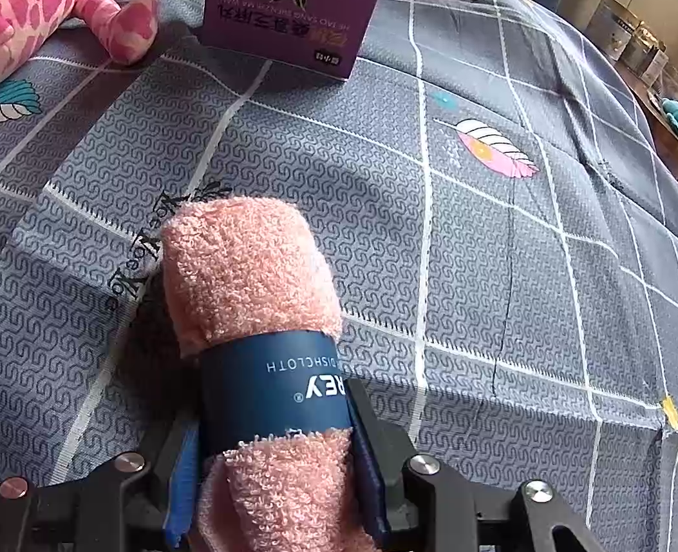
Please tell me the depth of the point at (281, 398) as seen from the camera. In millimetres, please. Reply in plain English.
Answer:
Its depth is about 90 millimeters.
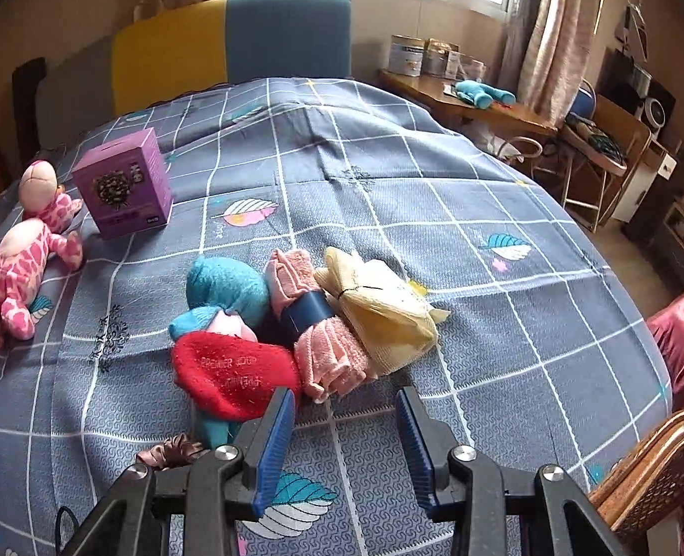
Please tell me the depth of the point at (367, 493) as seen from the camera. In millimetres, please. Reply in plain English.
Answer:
Its depth is about 165 millimeters.
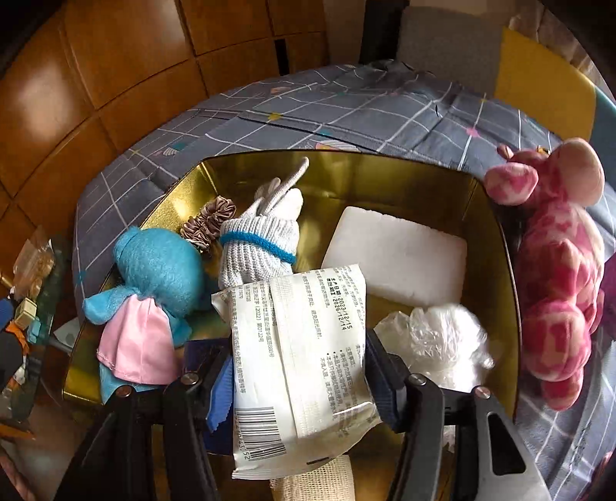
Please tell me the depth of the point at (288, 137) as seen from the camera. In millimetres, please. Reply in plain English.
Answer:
Its depth is about 311 millimeters.
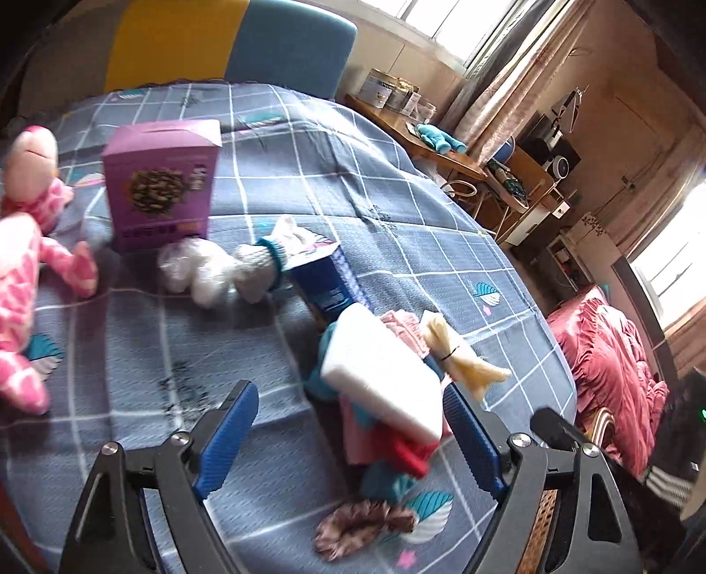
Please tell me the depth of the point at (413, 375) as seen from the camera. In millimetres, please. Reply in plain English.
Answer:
Its depth is about 174 millimeters.
